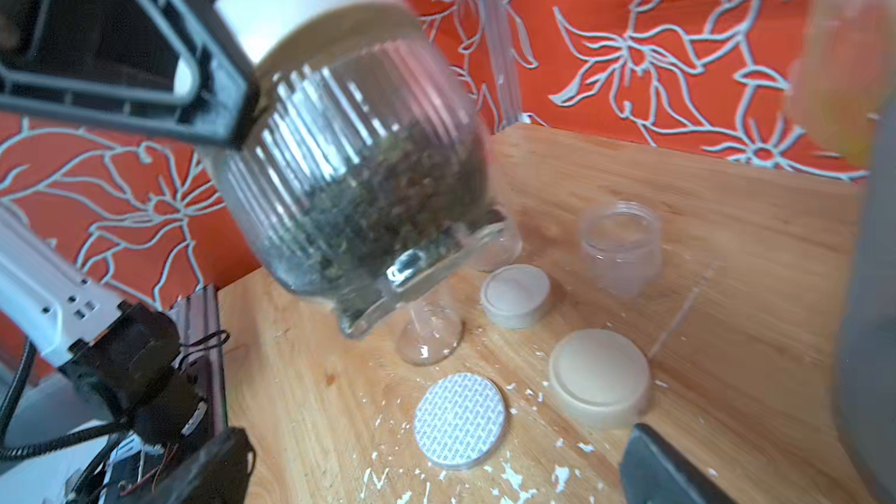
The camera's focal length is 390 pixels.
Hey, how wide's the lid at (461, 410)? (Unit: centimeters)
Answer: 8.3cm.
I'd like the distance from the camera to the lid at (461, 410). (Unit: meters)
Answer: 0.356m.
